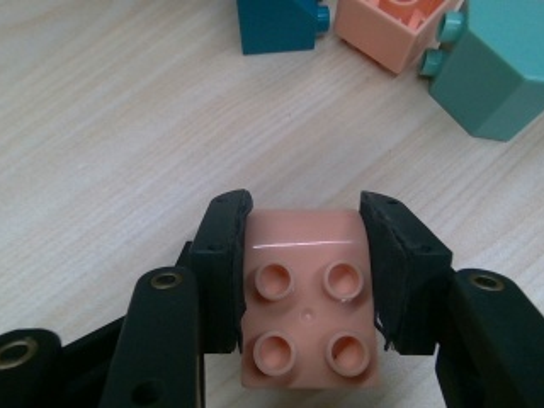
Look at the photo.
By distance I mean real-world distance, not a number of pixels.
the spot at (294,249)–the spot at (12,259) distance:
9.8 centimetres
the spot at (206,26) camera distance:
15.4 centimetres
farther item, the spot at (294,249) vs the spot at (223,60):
the spot at (223,60)
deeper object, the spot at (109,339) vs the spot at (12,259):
the spot at (12,259)
